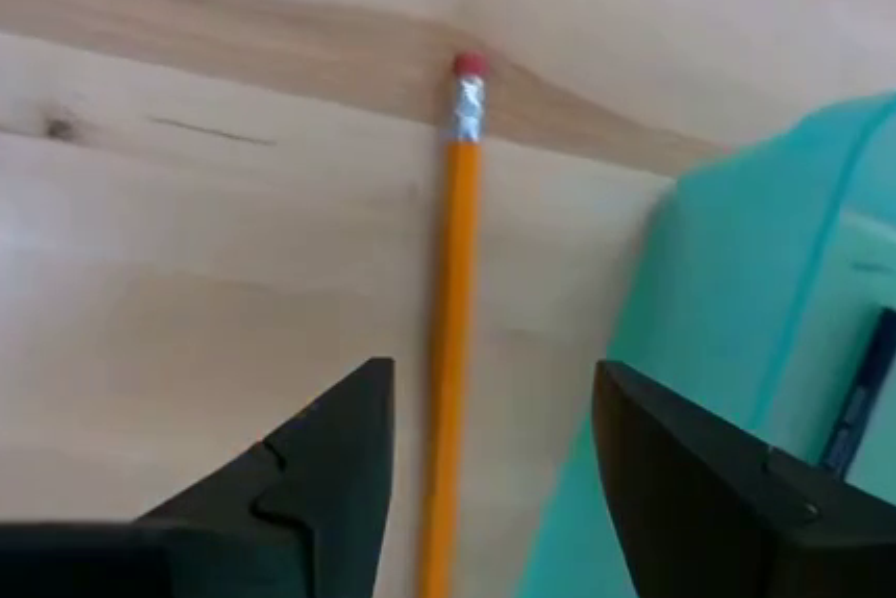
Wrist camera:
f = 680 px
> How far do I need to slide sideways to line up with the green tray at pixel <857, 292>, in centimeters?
Right by 9.9 cm.
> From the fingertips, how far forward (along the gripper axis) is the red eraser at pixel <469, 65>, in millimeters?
About 63 mm.
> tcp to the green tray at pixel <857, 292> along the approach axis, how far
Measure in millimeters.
About 69 mm.
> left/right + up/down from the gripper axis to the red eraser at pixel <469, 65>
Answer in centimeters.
Left by 0.5 cm, up by 4.8 cm.
